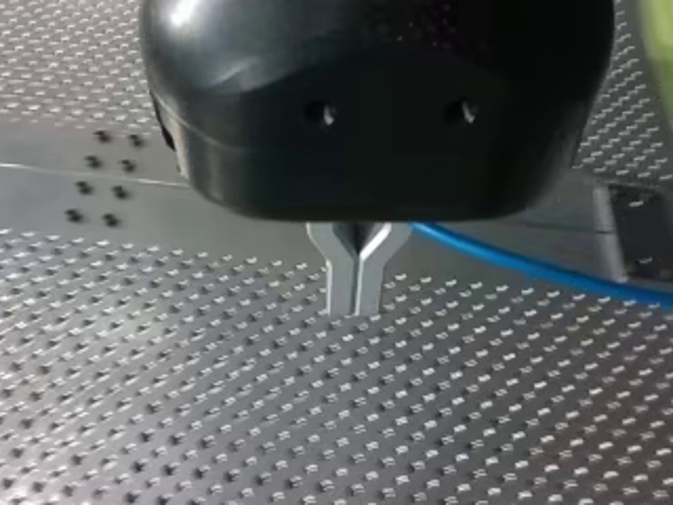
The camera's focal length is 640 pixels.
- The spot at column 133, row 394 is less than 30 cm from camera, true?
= no
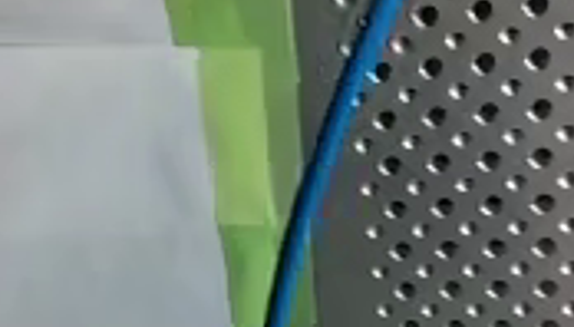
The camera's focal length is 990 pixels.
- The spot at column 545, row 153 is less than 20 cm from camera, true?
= no
